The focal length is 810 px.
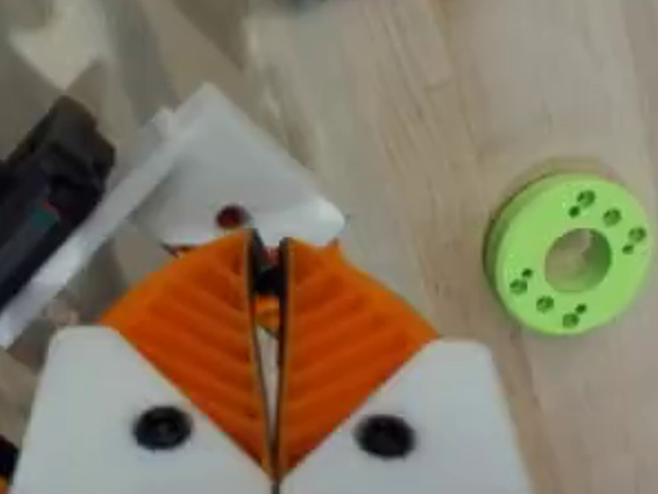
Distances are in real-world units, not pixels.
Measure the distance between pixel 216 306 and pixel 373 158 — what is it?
0.856ft

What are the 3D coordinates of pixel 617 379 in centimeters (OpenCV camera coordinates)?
(16.8, 7.8, 50.0)

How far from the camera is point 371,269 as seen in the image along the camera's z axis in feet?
1.45

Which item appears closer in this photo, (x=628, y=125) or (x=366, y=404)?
(x=366, y=404)

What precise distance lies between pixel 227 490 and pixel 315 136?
0.976ft

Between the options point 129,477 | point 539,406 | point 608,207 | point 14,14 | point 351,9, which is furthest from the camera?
point 539,406

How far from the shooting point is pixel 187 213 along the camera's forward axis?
219mm

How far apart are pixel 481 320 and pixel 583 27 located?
0.540 ft

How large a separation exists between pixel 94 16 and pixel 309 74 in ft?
0.35

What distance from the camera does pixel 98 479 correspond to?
127mm

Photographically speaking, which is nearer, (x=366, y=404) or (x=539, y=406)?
(x=366, y=404)

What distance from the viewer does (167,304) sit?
16.9 centimetres

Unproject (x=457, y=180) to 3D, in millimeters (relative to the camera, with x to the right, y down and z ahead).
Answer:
(67, -35, 434)

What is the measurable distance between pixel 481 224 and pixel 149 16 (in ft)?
0.68

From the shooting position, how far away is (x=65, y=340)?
0.15 meters

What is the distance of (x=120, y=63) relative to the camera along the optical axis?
1.235 feet

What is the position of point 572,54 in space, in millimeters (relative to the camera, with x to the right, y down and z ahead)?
(124, -99, 425)

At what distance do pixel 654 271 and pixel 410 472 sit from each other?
391 mm

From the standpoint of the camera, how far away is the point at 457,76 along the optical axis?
1.362ft

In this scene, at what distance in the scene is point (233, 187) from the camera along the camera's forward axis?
218 millimetres

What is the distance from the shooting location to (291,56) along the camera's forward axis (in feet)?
1.29

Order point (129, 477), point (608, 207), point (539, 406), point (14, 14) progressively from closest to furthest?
point (129, 477) < point (14, 14) < point (608, 207) < point (539, 406)

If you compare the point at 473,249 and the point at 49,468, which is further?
the point at 473,249
